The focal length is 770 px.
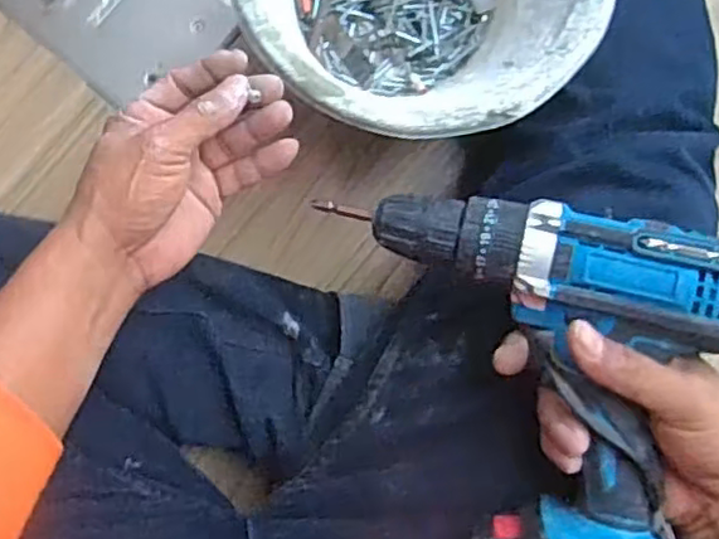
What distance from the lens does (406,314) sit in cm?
53.8

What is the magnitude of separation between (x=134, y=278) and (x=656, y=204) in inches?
12.47

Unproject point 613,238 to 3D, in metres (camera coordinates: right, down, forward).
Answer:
(0.126, -0.018, 0.399)

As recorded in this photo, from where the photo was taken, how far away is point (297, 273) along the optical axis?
0.626 m

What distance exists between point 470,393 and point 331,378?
0.380ft

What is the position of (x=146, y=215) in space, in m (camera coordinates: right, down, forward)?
(-0.111, -0.028, 0.393)

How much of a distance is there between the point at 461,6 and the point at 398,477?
35.7cm

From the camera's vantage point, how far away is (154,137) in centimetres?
38.4

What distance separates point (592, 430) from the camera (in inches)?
16.11

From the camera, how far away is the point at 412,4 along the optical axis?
1.952ft

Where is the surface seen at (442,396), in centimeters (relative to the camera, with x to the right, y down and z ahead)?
(4.8, 7.2, 48.3)

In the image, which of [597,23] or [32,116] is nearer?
[597,23]

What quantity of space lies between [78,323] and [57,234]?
4.6cm

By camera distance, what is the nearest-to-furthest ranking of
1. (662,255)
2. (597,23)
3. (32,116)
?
1. (662,255)
2. (597,23)
3. (32,116)

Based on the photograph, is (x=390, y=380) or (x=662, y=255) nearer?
(x=662, y=255)

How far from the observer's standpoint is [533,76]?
484mm

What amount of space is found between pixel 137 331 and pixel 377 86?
0.880 ft

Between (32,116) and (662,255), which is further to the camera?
(32,116)

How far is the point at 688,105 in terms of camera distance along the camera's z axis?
1.671 feet

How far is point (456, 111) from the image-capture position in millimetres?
483

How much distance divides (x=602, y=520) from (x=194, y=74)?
1.037 ft

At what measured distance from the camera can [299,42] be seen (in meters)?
0.585

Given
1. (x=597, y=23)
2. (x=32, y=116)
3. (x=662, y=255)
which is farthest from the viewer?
(x=32, y=116)
